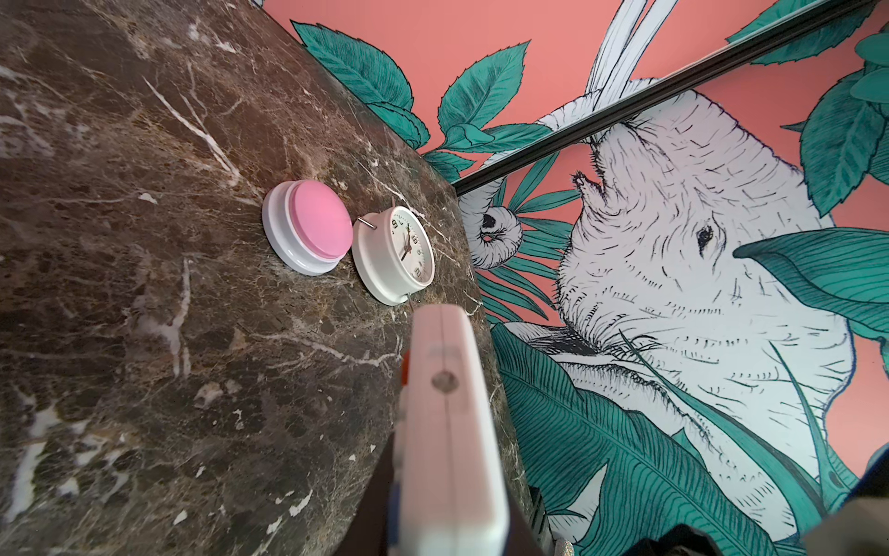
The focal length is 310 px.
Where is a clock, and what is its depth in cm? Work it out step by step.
Position in the image: (390, 240)
Endpoints: (378, 213), (407, 295)
Size in the image = √((407 − 378)² + (295 − 213)²) = 87 px
Actual size ≈ 9.7 cm
Distance from the camera = focal length × actual size / size in the image = 310 × 9.7 / 87 = 34.6 cm
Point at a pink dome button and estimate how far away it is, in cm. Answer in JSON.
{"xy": [319, 215], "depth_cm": 28.5}
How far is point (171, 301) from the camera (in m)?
0.193
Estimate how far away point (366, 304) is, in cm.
35.9
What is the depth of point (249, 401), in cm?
21.7
